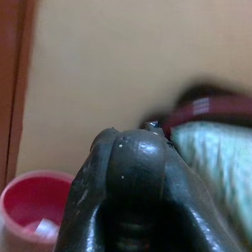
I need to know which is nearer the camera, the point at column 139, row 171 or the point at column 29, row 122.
point at column 139, row 171
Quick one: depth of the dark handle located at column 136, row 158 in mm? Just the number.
58
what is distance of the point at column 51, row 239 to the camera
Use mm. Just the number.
684
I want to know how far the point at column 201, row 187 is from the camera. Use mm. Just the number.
66
